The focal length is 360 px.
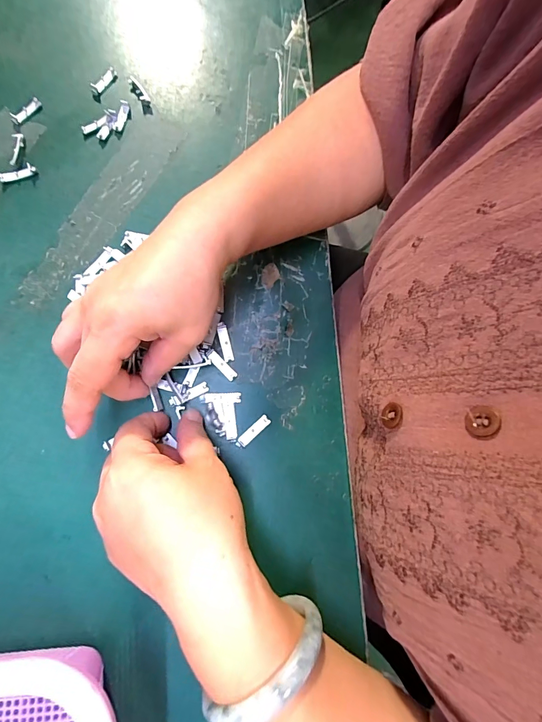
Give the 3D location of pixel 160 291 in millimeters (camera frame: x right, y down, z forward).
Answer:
(-60, -38, 187)

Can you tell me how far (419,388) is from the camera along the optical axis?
0.177 metres

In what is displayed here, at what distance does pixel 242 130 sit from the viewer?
0.308 m

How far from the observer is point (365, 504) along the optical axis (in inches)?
7.90

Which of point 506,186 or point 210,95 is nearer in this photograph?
point 506,186

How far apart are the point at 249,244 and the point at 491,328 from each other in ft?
0.460

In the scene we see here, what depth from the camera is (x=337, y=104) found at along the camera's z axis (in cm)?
24.3

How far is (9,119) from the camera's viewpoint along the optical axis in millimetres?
284

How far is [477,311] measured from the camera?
0.164m

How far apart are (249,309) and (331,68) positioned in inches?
60.36

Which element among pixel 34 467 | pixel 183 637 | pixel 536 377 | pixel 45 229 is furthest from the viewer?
pixel 45 229

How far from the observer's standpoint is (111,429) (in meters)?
0.251

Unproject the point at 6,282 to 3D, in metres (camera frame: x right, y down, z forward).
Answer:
(-0.206, -0.061, 0.263)

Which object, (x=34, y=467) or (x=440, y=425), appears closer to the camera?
(x=440, y=425)

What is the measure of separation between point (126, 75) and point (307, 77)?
16.5 cm

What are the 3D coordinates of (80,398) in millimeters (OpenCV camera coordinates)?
(-103, 19, 188)

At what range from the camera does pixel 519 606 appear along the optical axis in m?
0.127

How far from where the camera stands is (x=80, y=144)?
0.290 metres

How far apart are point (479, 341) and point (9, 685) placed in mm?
248

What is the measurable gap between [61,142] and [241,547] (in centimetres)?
34.1

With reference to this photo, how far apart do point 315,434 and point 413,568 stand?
0.110 meters

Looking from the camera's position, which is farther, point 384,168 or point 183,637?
point 384,168

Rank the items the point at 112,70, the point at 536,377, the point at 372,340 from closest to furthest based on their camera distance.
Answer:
the point at 536,377 < the point at 372,340 < the point at 112,70
